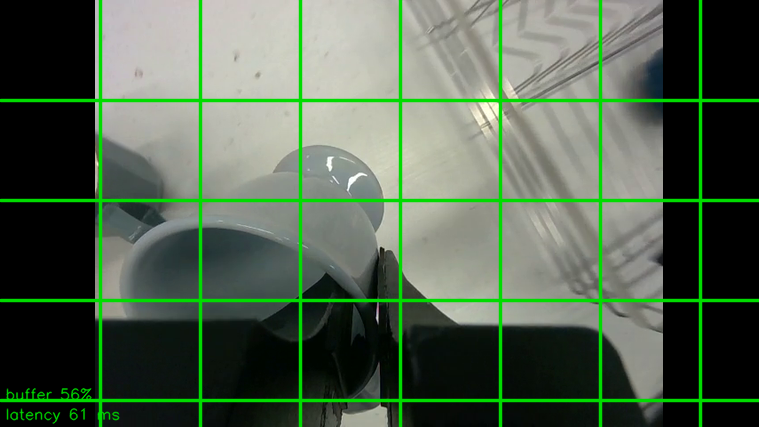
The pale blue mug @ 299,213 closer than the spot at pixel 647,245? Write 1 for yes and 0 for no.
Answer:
1
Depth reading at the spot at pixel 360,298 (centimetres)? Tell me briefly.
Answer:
Close to 10.4 cm.
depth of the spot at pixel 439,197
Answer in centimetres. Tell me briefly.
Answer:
36.2 cm from the camera.
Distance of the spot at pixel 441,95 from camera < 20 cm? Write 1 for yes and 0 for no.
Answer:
0
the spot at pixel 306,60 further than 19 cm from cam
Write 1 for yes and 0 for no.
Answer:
1
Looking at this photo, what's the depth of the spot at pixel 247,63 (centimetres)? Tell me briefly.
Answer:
34.5 cm, roughly.
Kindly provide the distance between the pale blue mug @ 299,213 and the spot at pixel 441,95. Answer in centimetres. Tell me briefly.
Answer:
Around 30.8 cm, point to point.
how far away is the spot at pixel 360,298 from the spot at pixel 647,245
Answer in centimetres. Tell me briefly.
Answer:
~42.3 cm
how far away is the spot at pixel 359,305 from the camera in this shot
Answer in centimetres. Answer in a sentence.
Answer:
It's 10.4 cm away.
